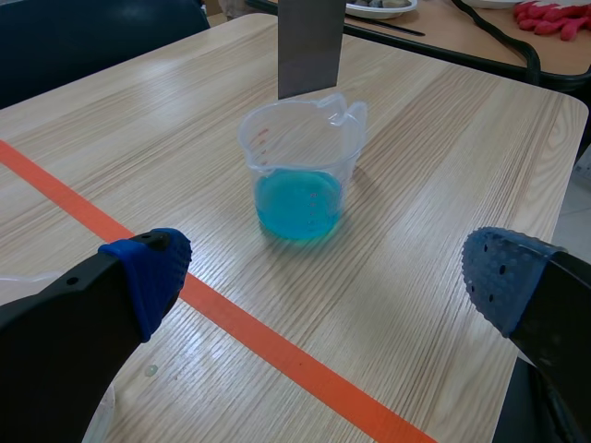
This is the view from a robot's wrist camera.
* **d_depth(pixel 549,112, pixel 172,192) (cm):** 11.7
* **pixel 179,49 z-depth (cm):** 57.6
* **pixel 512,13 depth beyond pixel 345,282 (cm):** 44.2
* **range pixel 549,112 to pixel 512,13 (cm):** 39.9
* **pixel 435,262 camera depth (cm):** 29.4
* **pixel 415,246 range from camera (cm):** 30.6
